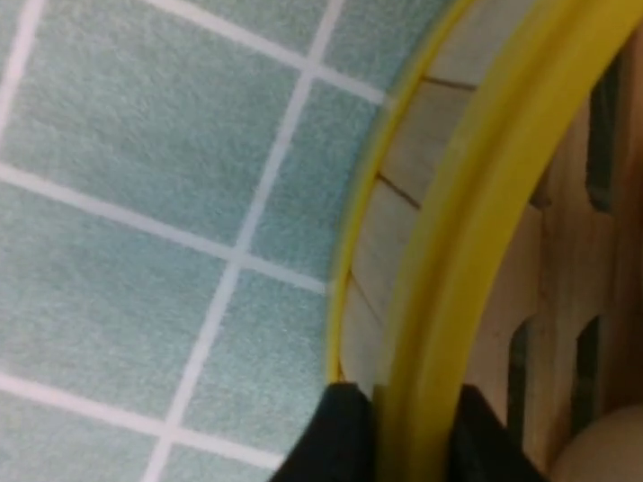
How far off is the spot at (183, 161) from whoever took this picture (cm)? 14.3 cm
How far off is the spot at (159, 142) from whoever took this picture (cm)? 14.2 cm
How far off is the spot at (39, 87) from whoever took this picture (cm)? 13.8 cm
